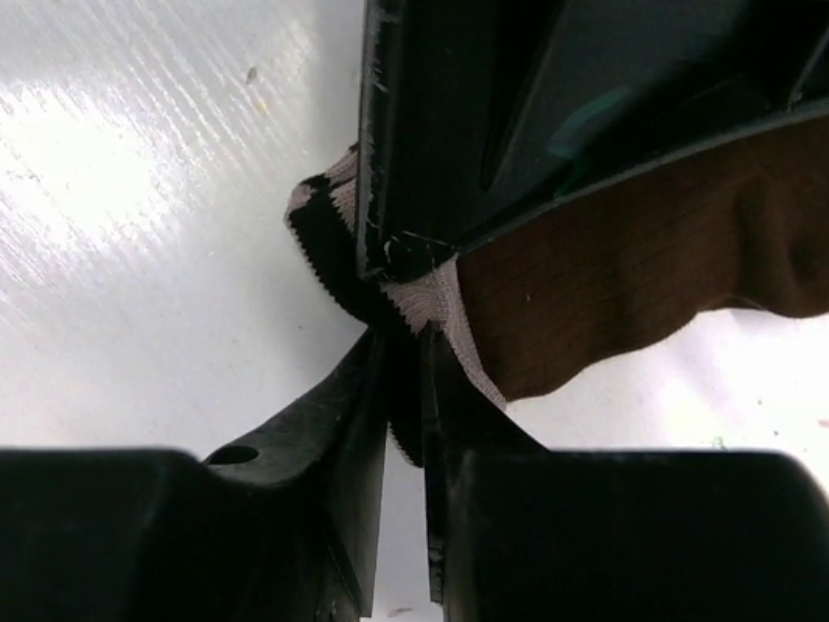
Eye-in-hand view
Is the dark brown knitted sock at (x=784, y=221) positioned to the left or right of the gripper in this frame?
The answer is right.
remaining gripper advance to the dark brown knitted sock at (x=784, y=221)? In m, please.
Around 0.033 m to go.
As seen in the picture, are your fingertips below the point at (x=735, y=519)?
No.
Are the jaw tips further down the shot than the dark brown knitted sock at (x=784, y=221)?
Yes.
